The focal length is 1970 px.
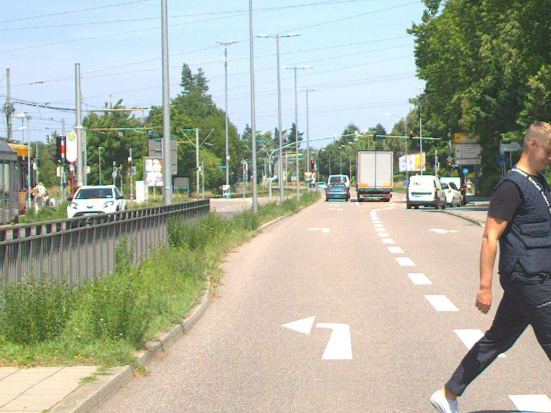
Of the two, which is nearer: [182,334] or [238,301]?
[182,334]

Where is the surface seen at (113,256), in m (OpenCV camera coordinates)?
(-2.03, 0.63, 24.91)

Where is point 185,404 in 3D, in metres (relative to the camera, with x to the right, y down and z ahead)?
(-0.60, 1.31, 13.13)

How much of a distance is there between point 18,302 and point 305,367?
7.68ft

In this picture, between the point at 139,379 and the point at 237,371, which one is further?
the point at 237,371

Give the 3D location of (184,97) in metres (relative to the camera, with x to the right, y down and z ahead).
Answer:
(-1.93, -2.30, 41.87)

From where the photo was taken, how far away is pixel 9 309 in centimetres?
1647

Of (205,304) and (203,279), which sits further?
(203,279)

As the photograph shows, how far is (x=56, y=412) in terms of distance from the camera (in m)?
11.8

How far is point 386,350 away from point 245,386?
3.10m

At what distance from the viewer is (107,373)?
14.2m

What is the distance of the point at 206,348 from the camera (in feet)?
56.9

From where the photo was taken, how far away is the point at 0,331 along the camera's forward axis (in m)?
16.4

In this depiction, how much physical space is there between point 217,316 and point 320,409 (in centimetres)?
835

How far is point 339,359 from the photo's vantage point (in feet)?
53.4

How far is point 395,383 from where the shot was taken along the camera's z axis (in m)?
14.4

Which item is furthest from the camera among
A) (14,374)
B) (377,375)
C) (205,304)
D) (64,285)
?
(205,304)

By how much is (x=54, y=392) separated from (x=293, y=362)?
3.66 metres

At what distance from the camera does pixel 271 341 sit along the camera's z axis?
18180 mm

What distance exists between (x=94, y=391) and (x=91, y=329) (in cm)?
475

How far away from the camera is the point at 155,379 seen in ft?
48.5

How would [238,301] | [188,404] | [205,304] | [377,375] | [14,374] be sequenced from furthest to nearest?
[238,301] → [205,304] → [377,375] → [14,374] → [188,404]

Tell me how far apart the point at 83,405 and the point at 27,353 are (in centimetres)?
308
